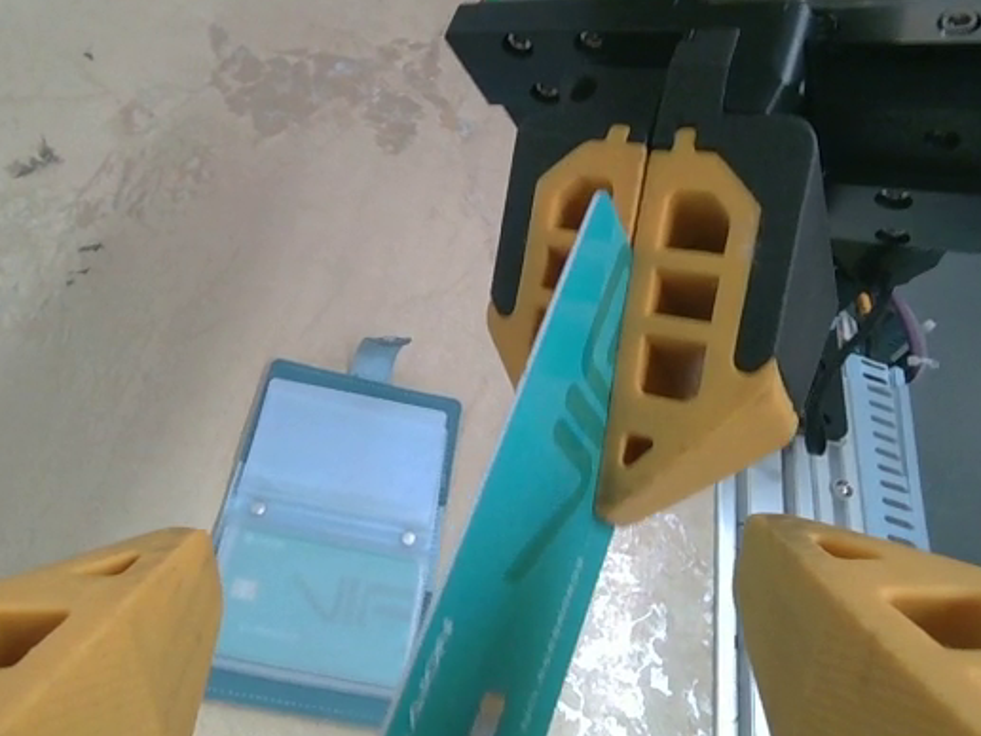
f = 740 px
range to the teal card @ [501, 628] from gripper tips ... 0.016 metres
